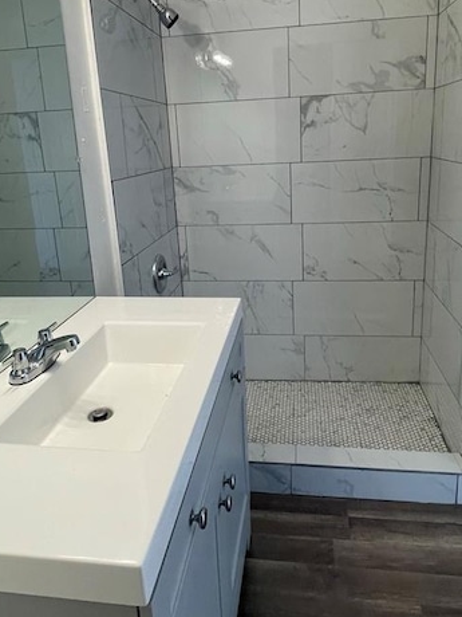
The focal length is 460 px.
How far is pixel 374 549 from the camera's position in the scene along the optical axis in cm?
171

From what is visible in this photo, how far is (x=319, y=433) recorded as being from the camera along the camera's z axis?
2.14 m

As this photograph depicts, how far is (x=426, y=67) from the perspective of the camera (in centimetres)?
192

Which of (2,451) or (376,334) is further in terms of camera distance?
(376,334)

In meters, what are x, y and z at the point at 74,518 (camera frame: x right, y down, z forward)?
(-0.21, 0.27, 0.66)

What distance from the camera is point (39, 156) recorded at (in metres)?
1.20

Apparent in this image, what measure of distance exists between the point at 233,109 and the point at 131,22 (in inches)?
24.1

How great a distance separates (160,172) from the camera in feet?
6.78

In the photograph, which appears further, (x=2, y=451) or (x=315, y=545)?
(x=315, y=545)

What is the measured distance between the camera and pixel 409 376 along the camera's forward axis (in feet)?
8.11

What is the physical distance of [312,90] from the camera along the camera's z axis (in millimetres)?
2029

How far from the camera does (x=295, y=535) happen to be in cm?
178

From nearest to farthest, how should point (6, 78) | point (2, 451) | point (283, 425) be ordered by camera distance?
1. point (2, 451)
2. point (6, 78)
3. point (283, 425)

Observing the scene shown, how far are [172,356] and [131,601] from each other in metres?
0.69

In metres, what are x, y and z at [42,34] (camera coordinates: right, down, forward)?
(-0.51, -0.75, 1.16)

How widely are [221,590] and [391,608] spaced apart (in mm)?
679

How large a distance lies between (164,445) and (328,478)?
51.7 inches

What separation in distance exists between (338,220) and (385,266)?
0.33m

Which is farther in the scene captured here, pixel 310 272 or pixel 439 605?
pixel 310 272

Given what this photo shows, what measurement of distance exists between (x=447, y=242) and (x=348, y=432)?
938 mm

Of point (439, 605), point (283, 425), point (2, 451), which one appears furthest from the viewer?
point (283, 425)

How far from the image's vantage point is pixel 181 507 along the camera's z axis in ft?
2.53

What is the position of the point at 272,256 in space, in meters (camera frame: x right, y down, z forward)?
(0.22, -0.29, 2.36)
